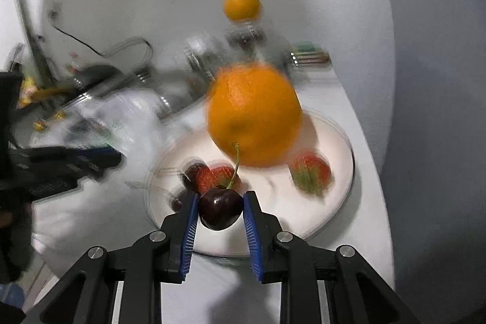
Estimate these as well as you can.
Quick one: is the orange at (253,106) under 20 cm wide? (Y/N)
Y
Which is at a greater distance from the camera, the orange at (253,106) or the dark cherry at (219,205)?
The orange
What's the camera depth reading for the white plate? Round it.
14 cm
